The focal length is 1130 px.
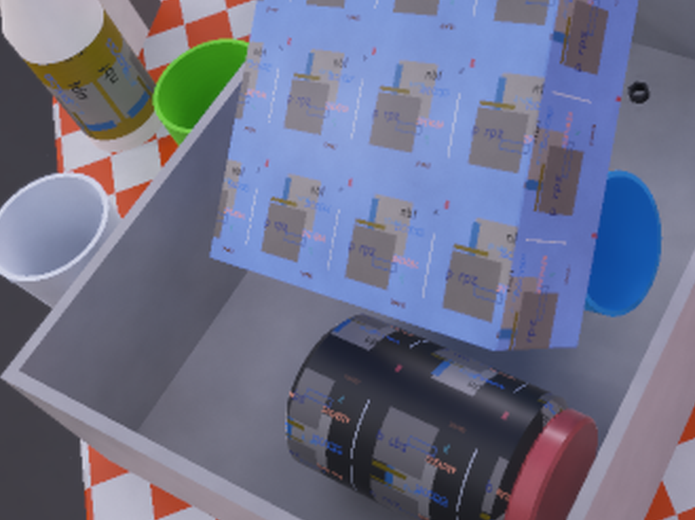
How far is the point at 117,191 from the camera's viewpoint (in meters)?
0.82

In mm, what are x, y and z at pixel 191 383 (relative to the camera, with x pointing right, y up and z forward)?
(-92, -73, 718)

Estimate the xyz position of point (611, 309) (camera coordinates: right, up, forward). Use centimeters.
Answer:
(13.4, -2.6, 56.8)

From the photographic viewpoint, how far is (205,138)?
66.4cm

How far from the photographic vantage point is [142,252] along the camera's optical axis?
657 millimetres

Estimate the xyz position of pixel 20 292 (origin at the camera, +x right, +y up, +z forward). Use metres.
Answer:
(-0.482, -0.043, 1.808)

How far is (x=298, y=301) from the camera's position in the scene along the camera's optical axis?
72.5 centimetres

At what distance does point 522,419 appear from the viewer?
1.812 feet

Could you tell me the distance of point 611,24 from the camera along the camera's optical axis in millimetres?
476

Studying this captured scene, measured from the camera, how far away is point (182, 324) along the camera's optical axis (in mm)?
711

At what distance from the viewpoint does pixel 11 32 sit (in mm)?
742

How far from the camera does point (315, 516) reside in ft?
2.14
